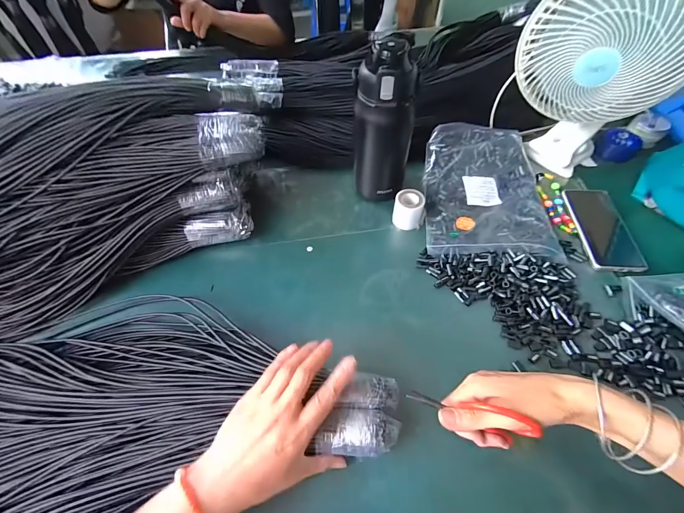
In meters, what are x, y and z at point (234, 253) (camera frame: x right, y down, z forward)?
(-0.175, -0.004, 0.501)

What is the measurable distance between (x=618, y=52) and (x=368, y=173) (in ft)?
1.162

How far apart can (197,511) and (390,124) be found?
18.81 inches

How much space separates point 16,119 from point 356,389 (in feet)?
1.733

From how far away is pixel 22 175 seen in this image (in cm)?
38.3

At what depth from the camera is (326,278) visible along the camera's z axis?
466mm

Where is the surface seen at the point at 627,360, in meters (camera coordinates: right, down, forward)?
(0.352, 0.128, 0.379)

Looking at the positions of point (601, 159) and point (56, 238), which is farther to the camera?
point (601, 159)

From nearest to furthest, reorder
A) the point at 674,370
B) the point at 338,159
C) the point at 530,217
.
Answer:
the point at 674,370 < the point at 530,217 < the point at 338,159

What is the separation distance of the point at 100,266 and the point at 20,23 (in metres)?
1.251

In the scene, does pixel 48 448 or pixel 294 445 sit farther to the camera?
pixel 48 448

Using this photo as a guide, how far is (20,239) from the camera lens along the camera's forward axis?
39.1 centimetres

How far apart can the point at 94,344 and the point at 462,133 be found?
0.683m

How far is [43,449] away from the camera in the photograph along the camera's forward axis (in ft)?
1.090

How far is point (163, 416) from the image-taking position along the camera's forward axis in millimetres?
336

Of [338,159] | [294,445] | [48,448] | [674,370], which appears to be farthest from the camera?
[338,159]

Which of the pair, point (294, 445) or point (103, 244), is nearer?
point (294, 445)

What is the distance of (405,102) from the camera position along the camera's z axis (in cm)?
41.1

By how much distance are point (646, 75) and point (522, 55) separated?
0.160 meters

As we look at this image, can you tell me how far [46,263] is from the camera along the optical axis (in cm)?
40.7

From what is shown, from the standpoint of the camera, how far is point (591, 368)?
0.384 metres

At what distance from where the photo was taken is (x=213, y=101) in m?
0.468

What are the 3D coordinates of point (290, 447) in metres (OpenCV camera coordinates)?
(-0.047, 0.174, 0.280)
